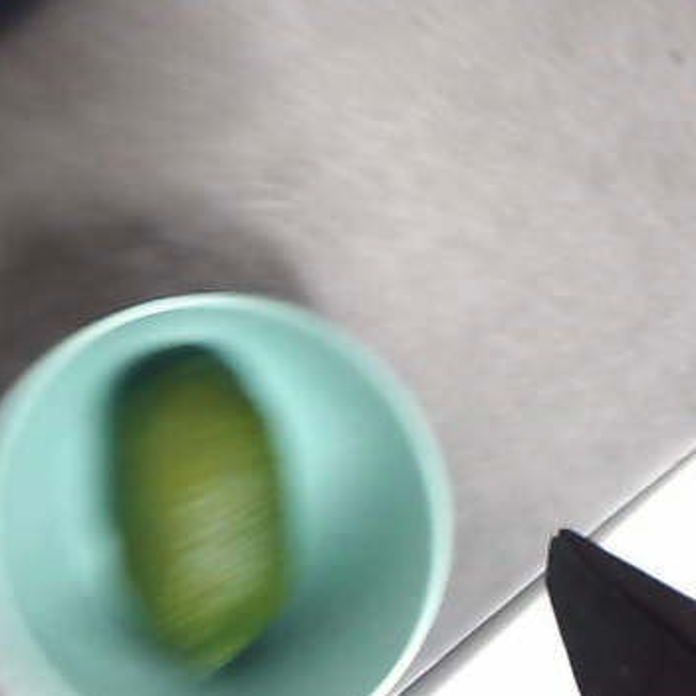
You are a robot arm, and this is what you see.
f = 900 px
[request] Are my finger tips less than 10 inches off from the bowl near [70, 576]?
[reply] yes
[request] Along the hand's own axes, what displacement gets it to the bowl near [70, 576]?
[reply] 1.7 inches to the left, 3.1 inches down, 4.3 inches forward
